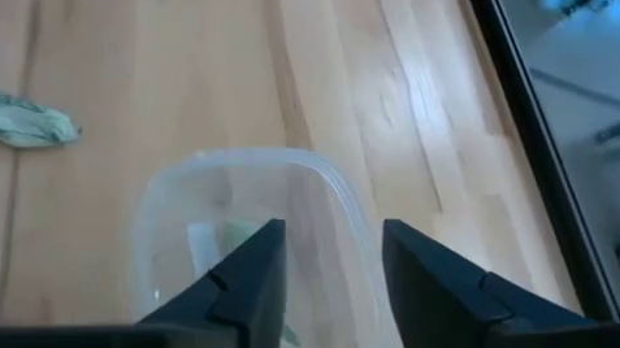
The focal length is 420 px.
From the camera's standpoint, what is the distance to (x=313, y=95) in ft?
0.827

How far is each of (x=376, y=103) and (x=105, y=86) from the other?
16.4 centimetres

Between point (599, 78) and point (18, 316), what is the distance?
351.3 centimetres

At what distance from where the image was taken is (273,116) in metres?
0.229

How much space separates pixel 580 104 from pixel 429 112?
8.958 feet

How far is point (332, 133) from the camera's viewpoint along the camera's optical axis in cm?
24.7

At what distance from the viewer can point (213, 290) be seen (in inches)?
2.72

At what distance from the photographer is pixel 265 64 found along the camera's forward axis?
0.241m

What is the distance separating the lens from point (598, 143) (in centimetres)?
246.5

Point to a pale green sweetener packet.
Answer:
(232, 247)

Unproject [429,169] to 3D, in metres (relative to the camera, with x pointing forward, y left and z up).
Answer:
(0.282, -0.079, 0.003)

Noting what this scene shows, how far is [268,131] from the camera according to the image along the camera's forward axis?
223 mm

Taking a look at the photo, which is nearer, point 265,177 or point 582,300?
point 265,177

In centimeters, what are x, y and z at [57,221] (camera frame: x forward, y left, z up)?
(15.5, 9.3, -1.8)

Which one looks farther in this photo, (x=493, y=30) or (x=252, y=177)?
(x=493, y=30)

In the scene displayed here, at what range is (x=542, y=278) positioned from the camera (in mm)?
301

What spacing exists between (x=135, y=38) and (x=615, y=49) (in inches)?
159.17

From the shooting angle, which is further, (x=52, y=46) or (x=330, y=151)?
(x=330, y=151)
